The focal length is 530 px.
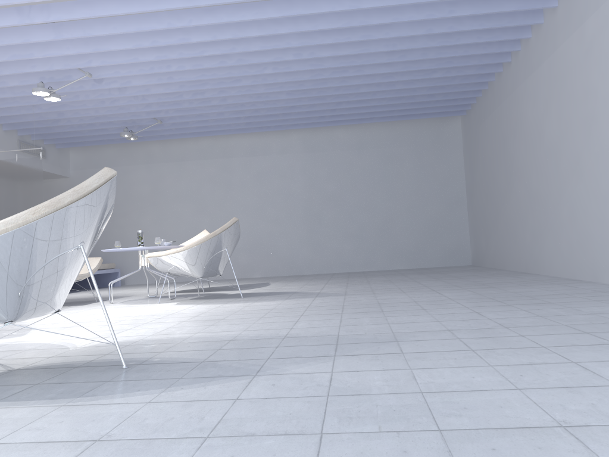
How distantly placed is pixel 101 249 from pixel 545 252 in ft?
24.2

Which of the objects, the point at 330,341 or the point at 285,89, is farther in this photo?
the point at 285,89

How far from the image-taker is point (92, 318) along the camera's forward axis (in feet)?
12.7

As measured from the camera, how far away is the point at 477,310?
2995 mm

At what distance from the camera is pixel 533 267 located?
583 centimetres

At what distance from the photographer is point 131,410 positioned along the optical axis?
1399mm

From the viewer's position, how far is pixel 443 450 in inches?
39.5

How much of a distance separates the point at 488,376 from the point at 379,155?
782cm

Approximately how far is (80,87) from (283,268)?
4.41 m

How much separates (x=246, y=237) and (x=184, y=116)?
7.92ft

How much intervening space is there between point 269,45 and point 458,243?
512 cm

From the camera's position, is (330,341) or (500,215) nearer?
(330,341)

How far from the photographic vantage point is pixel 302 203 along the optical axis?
921 cm

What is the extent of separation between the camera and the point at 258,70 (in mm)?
6040

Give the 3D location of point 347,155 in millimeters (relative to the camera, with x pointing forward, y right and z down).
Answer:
(9164, 754, -1261)

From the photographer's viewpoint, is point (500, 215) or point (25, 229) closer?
point (25, 229)

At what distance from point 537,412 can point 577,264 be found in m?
3.97

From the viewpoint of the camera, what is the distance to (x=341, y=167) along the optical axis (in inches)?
361

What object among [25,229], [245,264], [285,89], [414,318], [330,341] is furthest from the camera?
[245,264]

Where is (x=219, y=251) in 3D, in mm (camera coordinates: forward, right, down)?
(4905, -791, 216)

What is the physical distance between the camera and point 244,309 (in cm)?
385

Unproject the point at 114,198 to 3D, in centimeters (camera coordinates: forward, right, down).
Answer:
(209, -75, -12)

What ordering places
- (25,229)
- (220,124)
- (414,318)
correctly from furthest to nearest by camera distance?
(220,124)
(414,318)
(25,229)
